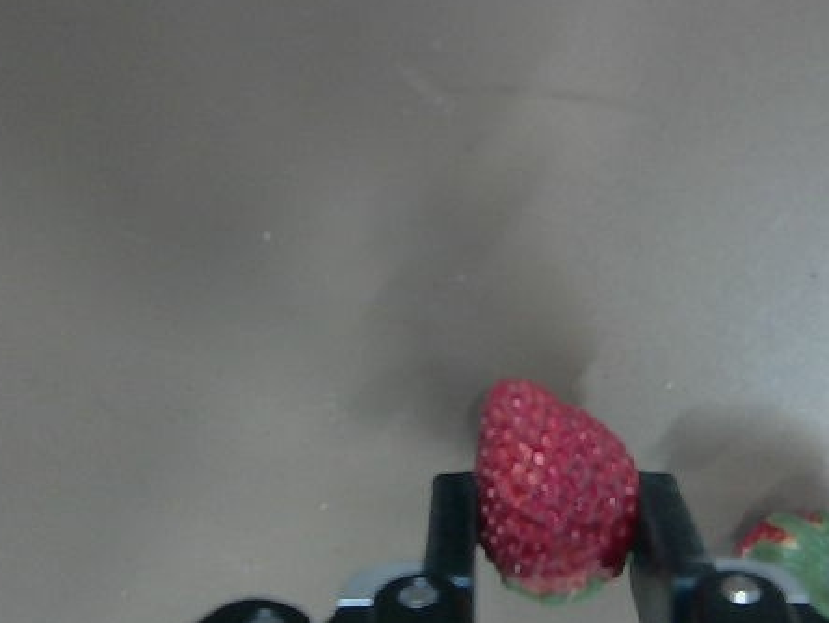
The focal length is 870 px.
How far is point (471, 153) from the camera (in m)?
0.132
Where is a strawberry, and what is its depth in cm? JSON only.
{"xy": [558, 478], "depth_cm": 14.1}
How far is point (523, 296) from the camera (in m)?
0.147
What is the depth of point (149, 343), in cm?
14.7
